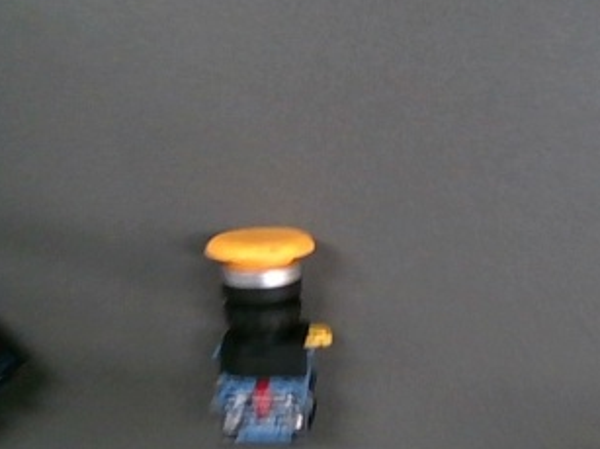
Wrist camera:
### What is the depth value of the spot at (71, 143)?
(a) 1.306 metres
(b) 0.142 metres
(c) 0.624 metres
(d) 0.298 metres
d

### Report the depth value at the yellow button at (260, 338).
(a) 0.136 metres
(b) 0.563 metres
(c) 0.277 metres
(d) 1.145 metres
c

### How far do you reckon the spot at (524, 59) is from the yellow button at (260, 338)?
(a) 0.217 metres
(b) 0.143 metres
b

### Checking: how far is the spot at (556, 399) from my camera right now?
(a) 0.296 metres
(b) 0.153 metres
a

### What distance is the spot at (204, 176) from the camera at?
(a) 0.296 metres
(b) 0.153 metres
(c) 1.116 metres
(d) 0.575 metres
a

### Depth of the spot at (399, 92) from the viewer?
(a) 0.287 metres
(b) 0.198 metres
a

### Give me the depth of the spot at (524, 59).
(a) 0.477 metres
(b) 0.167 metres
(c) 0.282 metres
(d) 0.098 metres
c

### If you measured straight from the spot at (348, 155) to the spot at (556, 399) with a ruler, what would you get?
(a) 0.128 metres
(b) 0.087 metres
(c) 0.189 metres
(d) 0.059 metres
a

